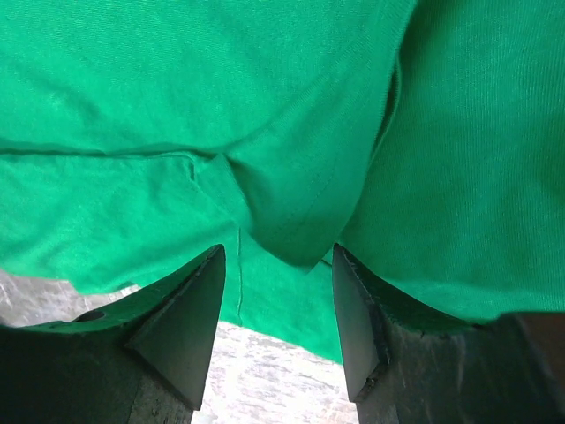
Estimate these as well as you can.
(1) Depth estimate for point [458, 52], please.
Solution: Roughly 0.11 m from the viewpoint.
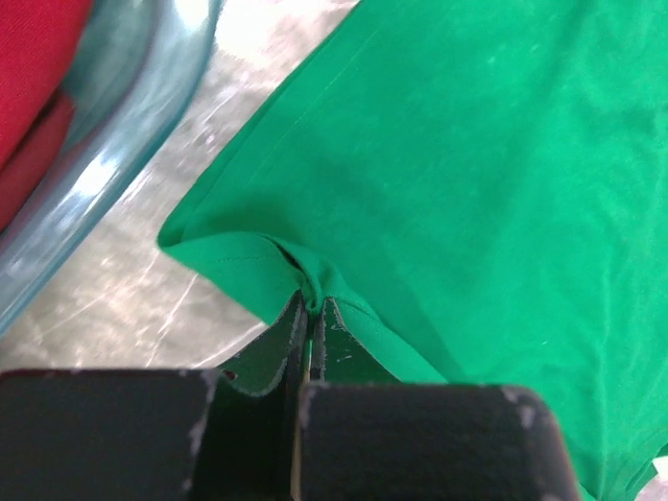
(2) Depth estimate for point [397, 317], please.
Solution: Roughly 0.26 m from the viewpoint.
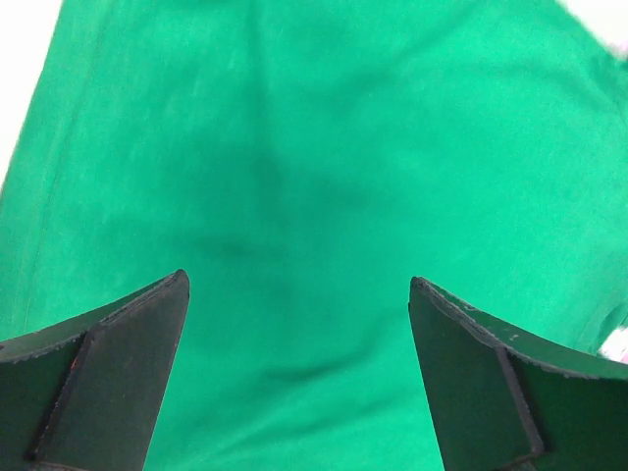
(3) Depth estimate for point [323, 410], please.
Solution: Roughly 0.30 m from the viewpoint.
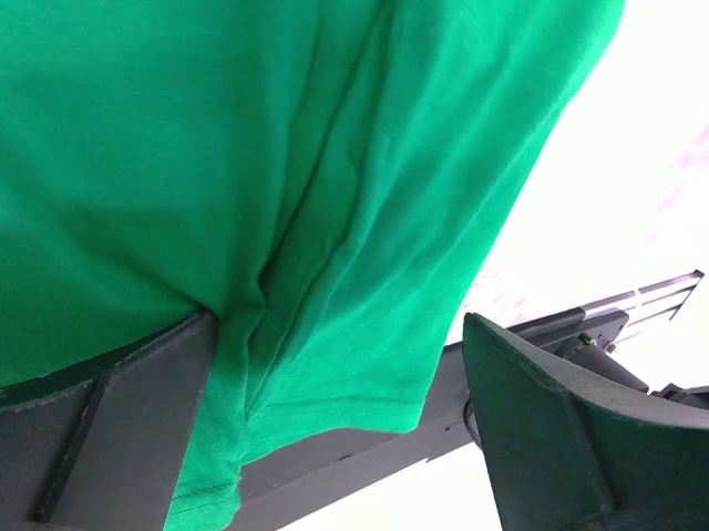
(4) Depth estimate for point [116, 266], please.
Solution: Roughly 0.11 m from the viewpoint.
